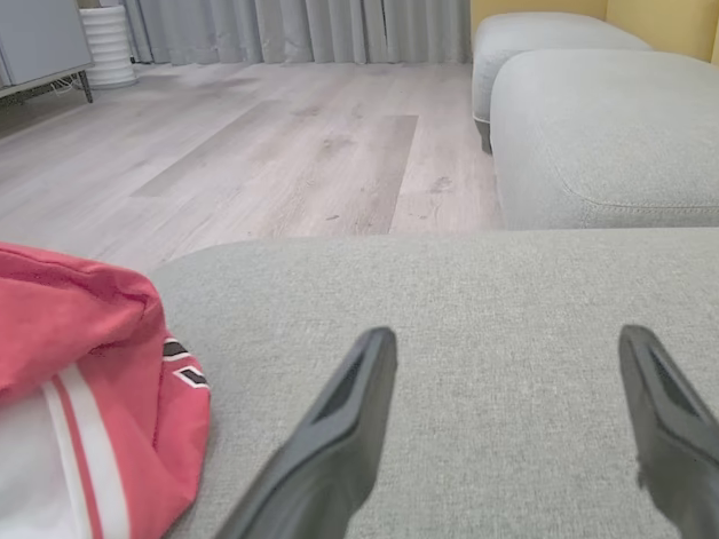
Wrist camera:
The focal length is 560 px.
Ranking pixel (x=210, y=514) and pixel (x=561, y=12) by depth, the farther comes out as pixel (x=561, y=12).
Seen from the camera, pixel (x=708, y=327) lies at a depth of 27 cm.
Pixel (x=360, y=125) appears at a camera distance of 228 cm.
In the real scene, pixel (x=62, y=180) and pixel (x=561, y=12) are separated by 213 cm, point to point.
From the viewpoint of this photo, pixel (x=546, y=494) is 20 cm away.
